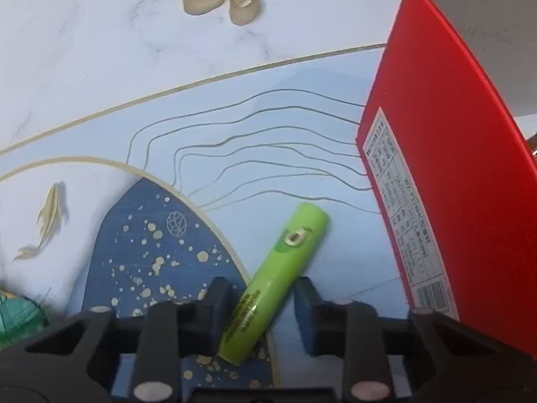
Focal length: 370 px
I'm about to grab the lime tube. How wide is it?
around 1.6 centimetres
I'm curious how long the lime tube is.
around 8.3 centimetres
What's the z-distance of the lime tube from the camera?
around 16.1 centimetres
